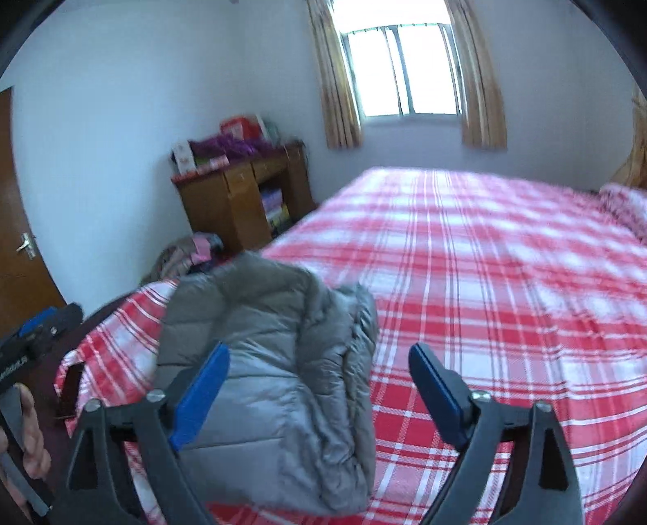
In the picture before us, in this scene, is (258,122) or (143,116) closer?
(143,116)

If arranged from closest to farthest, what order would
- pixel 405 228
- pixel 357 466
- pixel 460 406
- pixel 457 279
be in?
pixel 460 406 → pixel 357 466 → pixel 457 279 → pixel 405 228

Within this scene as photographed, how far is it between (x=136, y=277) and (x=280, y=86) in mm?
2176

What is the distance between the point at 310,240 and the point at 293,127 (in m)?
2.049

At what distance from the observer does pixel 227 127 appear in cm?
195.9

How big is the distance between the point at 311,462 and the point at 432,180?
47.85 inches

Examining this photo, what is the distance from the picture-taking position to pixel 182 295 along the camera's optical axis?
32.3 cm

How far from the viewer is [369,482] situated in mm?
135

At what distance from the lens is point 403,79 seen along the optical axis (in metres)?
1.675

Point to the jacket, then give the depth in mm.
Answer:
[275, 361], 260 mm

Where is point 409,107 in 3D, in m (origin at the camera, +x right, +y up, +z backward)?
(0.769, 1.381, -1.803)

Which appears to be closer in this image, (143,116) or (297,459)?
(297,459)

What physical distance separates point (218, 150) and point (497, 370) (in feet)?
6.142

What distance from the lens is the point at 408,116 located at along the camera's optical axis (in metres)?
1.805

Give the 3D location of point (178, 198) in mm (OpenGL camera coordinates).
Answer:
(-1146, 527, -1707)

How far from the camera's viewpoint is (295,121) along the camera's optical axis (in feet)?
7.209

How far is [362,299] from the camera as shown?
33.8 centimetres

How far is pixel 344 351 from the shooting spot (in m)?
0.268
